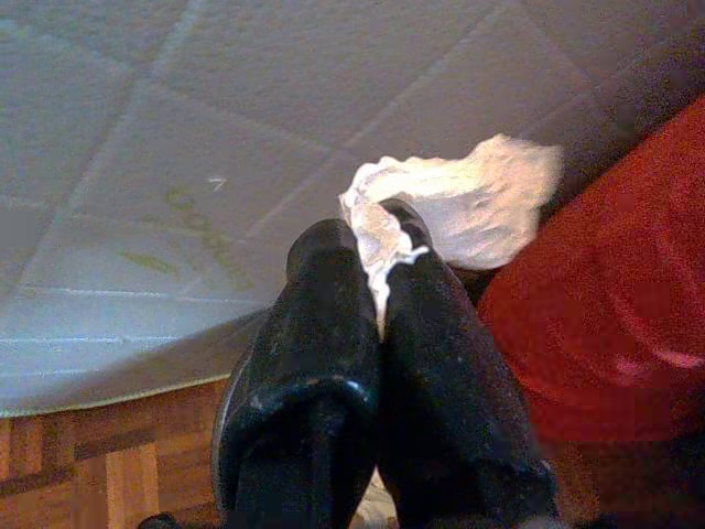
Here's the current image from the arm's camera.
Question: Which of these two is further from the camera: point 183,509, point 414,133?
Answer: point 183,509

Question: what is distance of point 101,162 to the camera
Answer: 207 millimetres

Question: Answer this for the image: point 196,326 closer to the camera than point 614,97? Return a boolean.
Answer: false

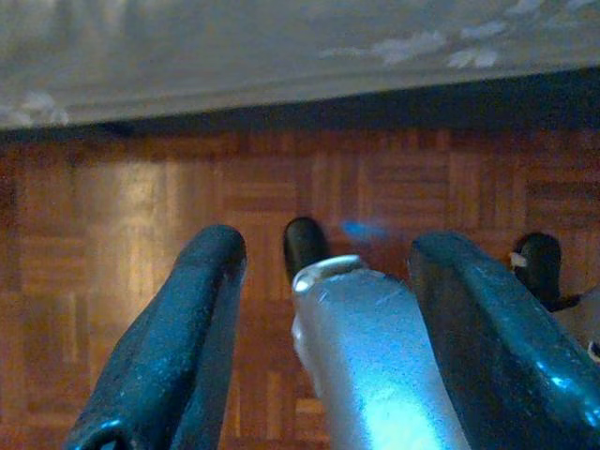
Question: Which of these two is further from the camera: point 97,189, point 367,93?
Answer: point 97,189

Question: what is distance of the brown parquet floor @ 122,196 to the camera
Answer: 650 millimetres

